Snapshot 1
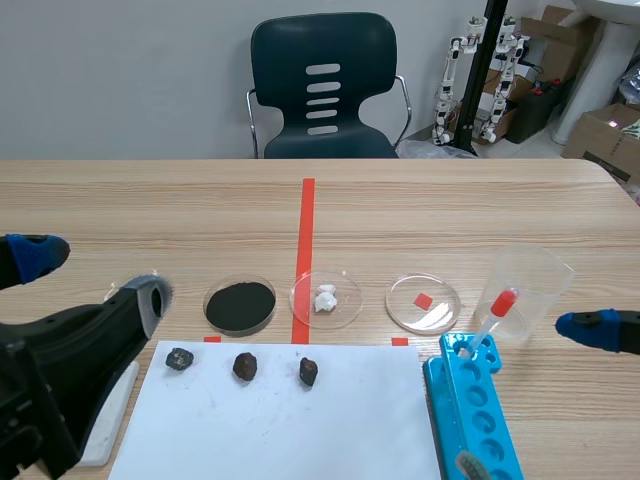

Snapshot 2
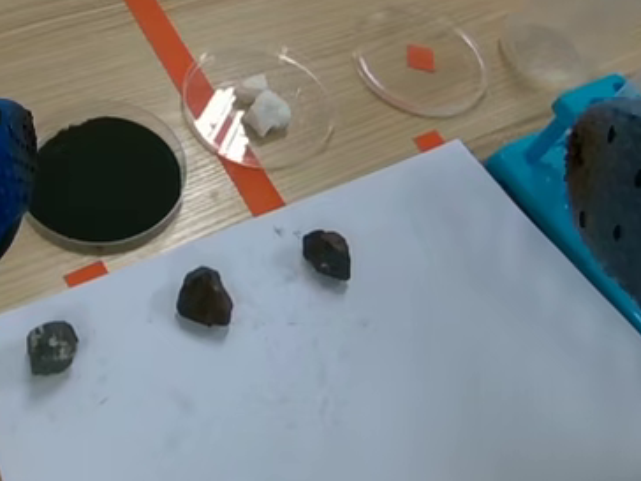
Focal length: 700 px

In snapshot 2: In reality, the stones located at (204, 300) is 0.024 m wide.
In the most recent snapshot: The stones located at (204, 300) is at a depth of 0.320 m.
